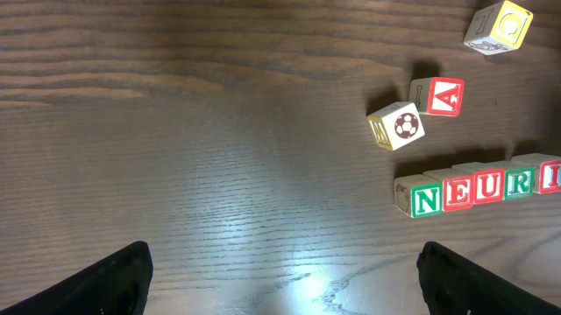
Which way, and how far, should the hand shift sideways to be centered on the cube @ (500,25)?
Looks like 17.6 cm to the right.
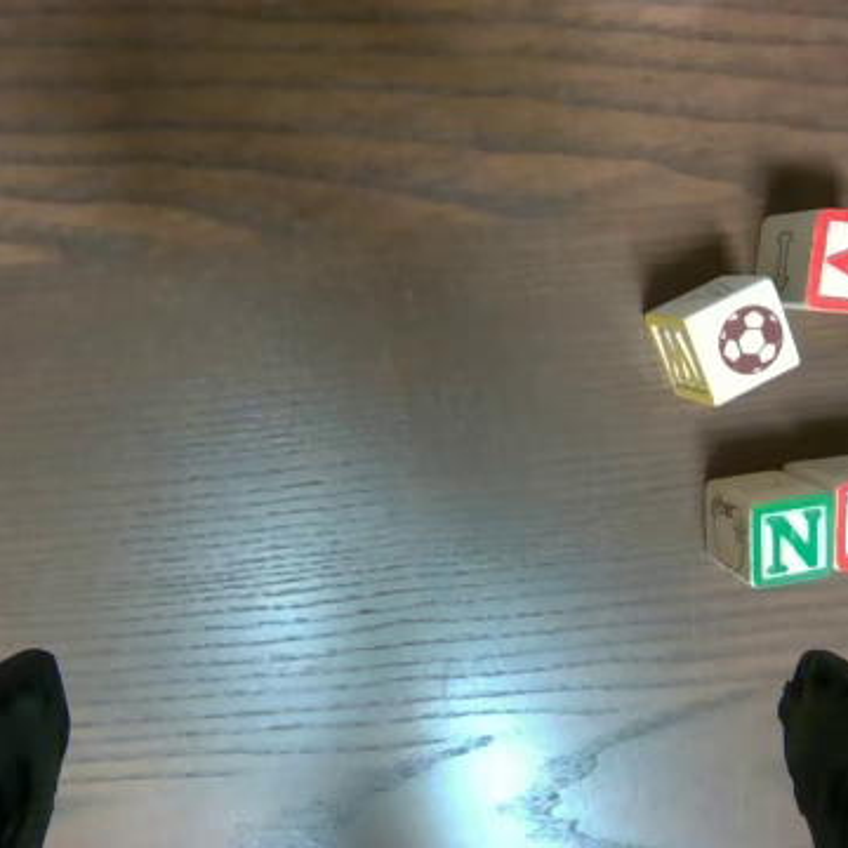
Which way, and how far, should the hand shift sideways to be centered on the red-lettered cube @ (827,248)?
Looks like 12.5 cm to the right.
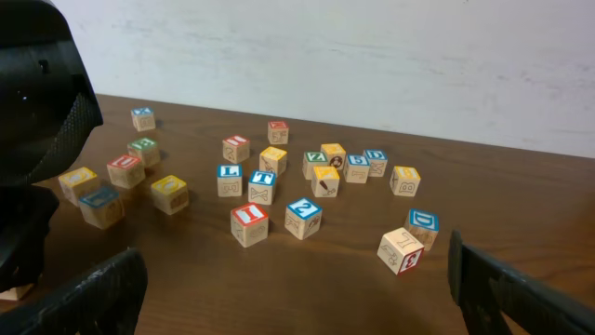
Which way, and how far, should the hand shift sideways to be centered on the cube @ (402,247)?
Looks like 10.5 cm to the right.
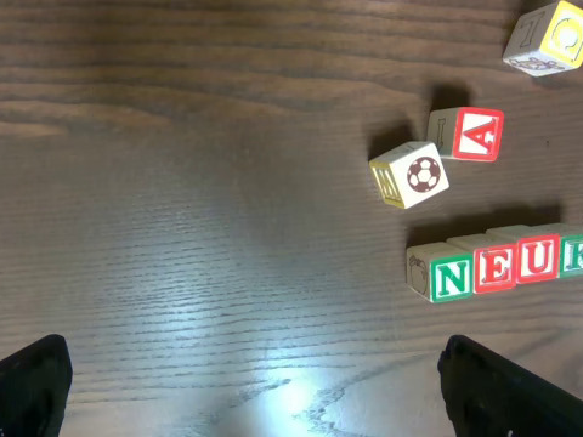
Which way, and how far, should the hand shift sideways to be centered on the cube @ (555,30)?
Looks like 17.7 cm to the right.
